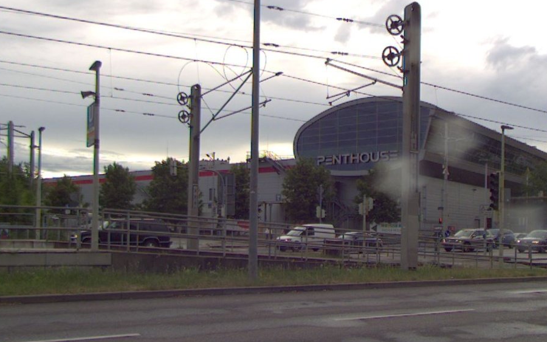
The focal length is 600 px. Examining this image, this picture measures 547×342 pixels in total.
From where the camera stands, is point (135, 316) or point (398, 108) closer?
point (135, 316)

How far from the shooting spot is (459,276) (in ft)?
49.3

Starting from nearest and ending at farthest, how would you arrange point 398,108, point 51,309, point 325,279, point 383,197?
1. point 51,309
2. point 325,279
3. point 398,108
4. point 383,197

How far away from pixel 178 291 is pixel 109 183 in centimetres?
7159

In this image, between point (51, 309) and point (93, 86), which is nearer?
point (51, 309)

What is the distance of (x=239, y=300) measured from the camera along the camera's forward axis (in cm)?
1021

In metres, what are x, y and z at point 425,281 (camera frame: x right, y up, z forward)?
(3.65, -2.56, 14.17)

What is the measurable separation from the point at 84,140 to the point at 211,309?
21.5 feet

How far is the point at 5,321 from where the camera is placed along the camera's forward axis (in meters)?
7.84

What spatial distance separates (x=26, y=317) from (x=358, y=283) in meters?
7.46

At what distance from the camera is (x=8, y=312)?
853 cm

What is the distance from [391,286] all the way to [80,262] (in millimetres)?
6762

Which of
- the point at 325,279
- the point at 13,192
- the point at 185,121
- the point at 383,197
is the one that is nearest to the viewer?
the point at 325,279

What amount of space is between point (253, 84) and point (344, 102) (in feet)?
223

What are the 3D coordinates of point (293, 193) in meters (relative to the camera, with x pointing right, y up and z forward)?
(2.43, -2.56, 70.63)

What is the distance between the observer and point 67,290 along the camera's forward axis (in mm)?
10362

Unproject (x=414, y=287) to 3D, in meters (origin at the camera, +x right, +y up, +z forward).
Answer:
(3.10, -2.46, 12.94)

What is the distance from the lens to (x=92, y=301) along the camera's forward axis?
9.77 m

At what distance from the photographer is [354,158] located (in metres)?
79.3

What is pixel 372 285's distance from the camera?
13.1m

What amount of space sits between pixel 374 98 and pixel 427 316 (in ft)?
232

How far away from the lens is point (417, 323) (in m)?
8.35
